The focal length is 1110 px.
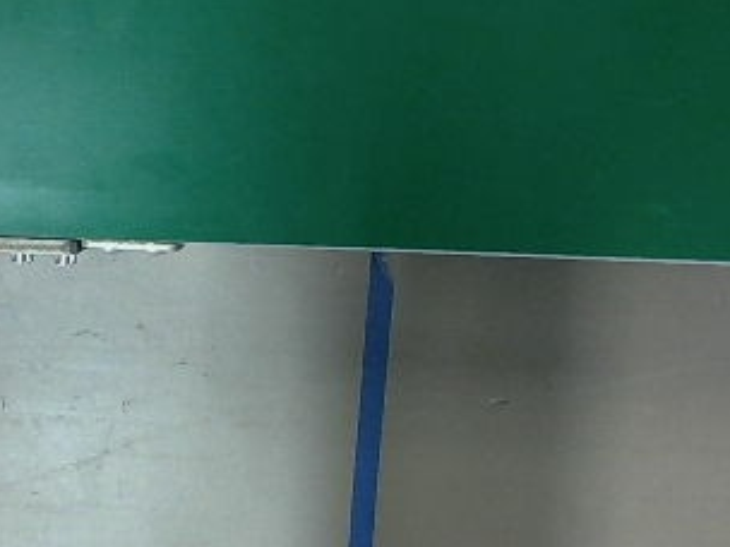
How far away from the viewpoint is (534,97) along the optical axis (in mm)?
372

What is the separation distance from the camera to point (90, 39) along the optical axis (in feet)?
1.182

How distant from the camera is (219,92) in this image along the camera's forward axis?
1.198 feet

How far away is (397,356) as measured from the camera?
45.3 centimetres

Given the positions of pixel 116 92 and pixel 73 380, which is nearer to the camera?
pixel 116 92

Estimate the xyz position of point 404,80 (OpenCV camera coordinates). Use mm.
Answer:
(13, -63, 369)

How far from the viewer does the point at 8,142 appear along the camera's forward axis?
0.362 meters

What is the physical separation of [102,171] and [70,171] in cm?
1.0

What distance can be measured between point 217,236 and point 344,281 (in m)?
0.090

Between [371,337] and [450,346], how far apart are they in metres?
0.032

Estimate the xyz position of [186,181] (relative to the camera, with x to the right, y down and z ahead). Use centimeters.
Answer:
(-5.9, -3.1, 36.7)

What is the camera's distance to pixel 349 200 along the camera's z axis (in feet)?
1.218

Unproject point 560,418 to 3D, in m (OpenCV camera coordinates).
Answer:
(0.080, 0.060, 0.462)

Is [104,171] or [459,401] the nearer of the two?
[104,171]

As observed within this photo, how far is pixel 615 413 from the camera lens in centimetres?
46.3

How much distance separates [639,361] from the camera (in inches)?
18.11

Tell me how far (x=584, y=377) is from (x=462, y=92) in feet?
0.483

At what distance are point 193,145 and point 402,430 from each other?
0.158 meters

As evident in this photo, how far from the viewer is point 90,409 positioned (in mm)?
449

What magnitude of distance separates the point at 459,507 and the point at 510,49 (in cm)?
19.5

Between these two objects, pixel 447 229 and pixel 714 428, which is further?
pixel 714 428
